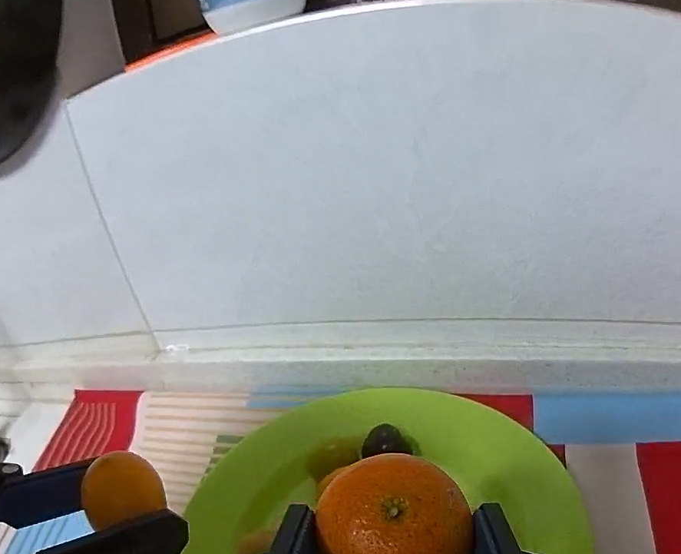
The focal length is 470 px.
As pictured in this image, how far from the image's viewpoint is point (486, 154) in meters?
0.228

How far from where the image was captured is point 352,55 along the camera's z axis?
218mm

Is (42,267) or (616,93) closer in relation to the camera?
(616,93)

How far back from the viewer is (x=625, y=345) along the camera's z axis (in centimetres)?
25.1

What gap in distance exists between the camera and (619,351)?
250mm

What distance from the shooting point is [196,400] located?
1.086 ft

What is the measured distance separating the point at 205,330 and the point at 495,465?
218 mm

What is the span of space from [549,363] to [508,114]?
147 mm

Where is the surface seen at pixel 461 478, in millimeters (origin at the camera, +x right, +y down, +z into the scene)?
(67, 110, 237)

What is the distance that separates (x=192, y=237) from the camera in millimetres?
293

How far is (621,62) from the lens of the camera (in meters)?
0.184

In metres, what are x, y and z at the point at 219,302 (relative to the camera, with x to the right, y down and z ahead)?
(-0.082, 0.015, 0.316)

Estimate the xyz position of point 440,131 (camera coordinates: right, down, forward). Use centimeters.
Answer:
(4.8, -7.5, 22.8)

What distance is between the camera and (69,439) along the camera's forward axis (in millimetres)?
329

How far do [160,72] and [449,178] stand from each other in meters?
0.172

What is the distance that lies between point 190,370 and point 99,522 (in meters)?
0.205

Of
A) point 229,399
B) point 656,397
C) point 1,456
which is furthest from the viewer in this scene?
point 1,456

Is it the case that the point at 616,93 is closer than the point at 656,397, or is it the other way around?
the point at 616,93

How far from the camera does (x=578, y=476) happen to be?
8.89 inches

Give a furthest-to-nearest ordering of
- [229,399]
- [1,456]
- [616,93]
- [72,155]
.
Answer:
[1,456] → [229,399] → [72,155] → [616,93]

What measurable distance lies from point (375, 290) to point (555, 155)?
13.1 cm

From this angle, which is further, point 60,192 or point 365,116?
point 60,192

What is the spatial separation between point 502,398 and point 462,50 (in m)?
0.203
